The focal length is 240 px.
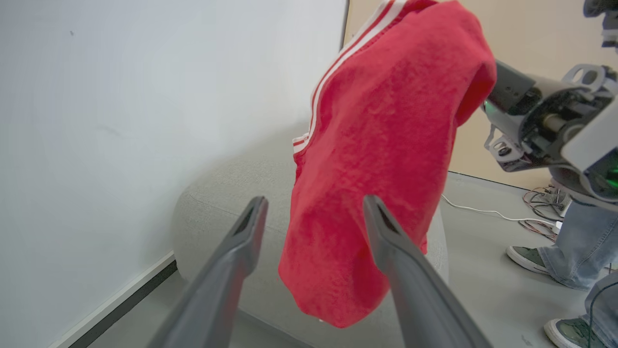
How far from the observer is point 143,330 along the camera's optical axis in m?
0.538

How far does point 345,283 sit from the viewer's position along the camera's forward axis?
0.163 meters

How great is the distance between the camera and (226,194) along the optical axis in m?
0.477

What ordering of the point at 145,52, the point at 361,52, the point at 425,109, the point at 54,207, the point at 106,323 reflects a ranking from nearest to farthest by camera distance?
1. the point at 425,109
2. the point at 361,52
3. the point at 54,207
4. the point at 145,52
5. the point at 106,323

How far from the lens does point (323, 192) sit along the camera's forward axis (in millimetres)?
164

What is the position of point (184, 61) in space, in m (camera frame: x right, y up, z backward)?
(-0.292, 0.289, -0.541)

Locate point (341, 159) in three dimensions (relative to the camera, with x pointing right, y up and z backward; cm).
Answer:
(2.2, 1.7, -15.8)

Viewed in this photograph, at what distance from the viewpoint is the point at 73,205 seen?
40.7cm

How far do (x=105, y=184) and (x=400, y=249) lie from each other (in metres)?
0.574

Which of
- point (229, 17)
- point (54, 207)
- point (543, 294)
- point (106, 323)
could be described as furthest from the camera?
point (543, 294)

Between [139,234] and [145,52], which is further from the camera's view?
[139,234]

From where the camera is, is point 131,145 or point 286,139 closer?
point 131,145

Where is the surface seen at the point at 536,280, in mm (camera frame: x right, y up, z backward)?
(821, -344, -805)

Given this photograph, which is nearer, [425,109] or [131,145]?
[425,109]

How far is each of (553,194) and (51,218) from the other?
2.069 m

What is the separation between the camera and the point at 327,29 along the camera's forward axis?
1.228m

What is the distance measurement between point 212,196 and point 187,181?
8.86 inches

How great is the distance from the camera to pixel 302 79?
1135mm

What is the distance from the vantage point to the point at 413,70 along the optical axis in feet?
0.451

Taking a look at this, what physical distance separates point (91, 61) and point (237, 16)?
1.353ft

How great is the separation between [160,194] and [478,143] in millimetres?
1695

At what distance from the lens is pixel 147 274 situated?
0.595 m

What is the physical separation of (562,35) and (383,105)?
5.516 feet
